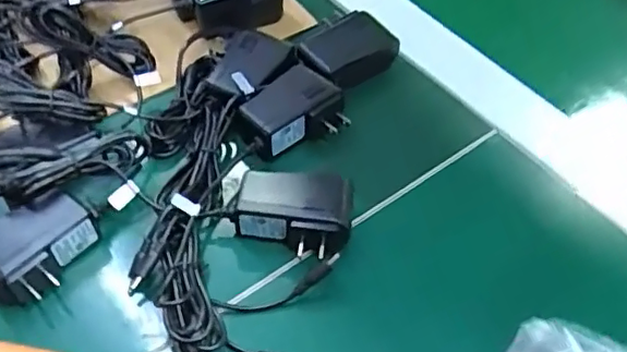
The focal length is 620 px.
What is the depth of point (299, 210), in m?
0.375
